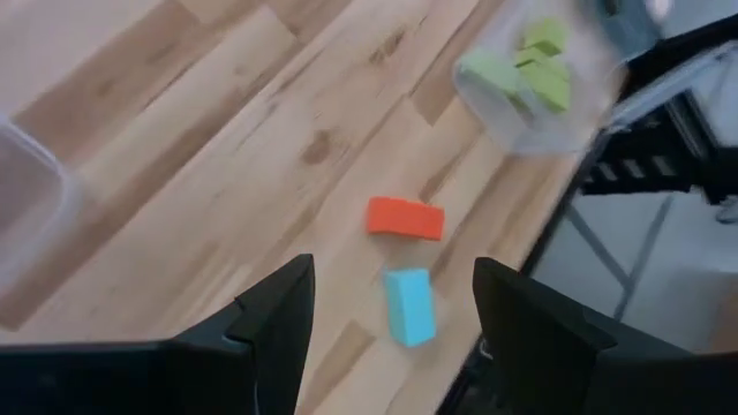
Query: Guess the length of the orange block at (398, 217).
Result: About 0.068m
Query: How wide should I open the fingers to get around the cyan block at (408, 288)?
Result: About 0.040m
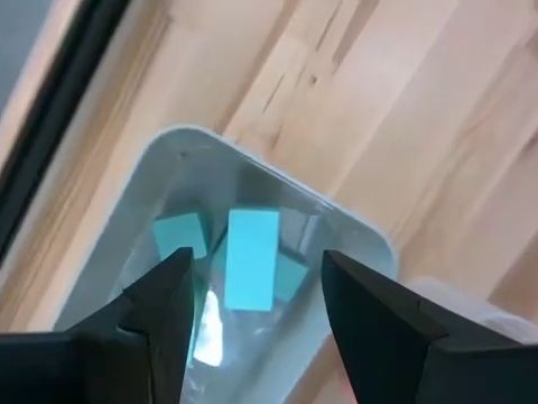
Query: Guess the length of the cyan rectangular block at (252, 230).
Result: About 0.061m
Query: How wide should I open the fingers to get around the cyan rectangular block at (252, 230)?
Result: About 0.030m
